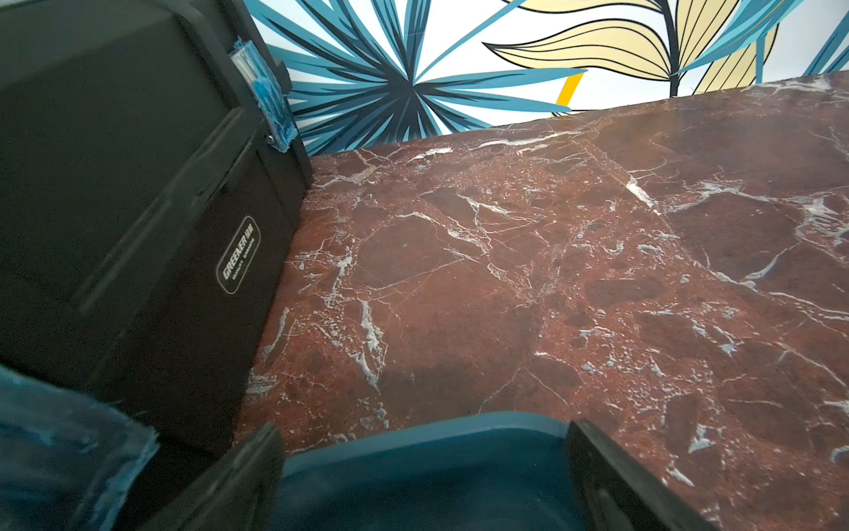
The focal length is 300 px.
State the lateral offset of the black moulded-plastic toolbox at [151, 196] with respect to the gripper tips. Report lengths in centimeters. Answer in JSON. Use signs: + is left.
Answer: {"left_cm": 13.0}
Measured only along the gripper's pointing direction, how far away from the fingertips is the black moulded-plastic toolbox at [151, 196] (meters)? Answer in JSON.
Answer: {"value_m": 0.078}
